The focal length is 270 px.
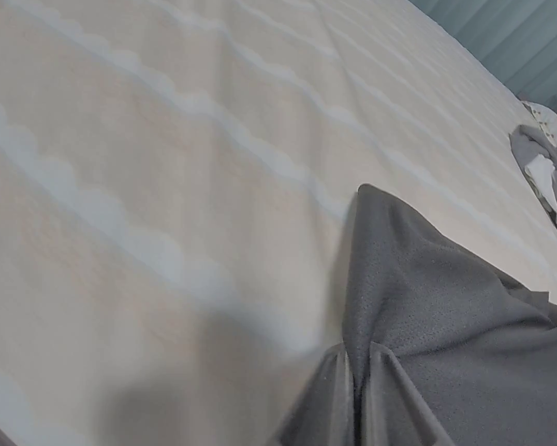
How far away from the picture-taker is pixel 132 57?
5.70 inches

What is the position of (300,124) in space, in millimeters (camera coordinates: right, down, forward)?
(12, -63, 167)

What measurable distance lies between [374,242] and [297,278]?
4.1 centimetres

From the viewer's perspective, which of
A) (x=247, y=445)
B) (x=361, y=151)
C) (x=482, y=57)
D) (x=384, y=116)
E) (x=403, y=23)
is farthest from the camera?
(x=482, y=57)

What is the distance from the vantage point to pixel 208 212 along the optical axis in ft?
0.39

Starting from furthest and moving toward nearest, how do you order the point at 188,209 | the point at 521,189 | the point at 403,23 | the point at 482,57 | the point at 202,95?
the point at 482,57 > the point at 403,23 > the point at 521,189 > the point at 202,95 > the point at 188,209

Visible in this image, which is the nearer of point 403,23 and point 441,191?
point 441,191

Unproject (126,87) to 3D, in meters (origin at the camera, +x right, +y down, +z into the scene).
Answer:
(-0.087, -0.071, 0.134)

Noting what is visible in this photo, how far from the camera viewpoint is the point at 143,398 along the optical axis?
7.9 cm

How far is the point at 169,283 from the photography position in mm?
101

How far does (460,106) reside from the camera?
1.081 ft

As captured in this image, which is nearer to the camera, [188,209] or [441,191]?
[188,209]

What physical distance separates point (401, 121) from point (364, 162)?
0.297 feet

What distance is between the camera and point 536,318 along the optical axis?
137 mm

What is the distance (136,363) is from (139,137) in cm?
9.6

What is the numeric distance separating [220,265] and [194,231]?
18mm

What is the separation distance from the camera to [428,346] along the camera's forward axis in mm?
108

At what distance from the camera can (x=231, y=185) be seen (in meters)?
0.13

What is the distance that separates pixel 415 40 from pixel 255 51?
432mm

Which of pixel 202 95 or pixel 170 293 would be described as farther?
pixel 202 95

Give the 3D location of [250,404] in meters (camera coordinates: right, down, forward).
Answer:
(-0.013, 0.064, 0.088)

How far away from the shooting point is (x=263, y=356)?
0.10 m

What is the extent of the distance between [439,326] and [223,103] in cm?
17.0
